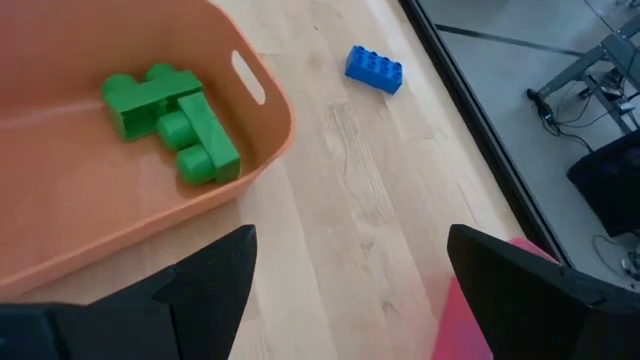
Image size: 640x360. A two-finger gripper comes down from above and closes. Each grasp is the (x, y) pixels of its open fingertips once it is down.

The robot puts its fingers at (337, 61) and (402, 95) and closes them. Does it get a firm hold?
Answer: Yes

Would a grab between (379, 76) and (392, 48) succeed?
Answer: No

